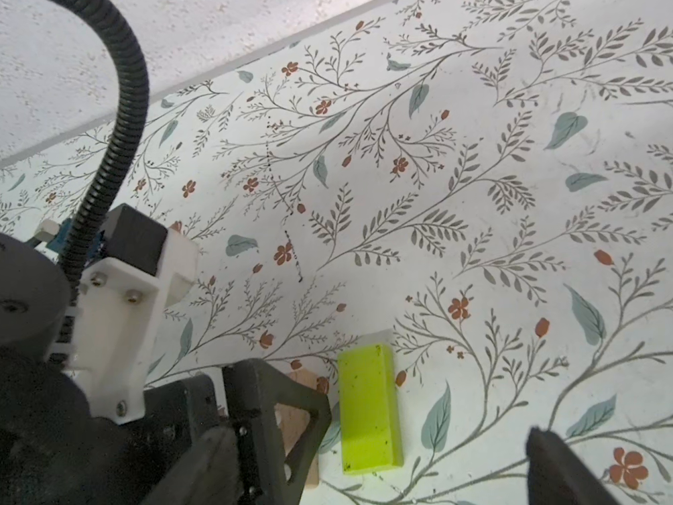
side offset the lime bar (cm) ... left 0.4
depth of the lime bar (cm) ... 24.7
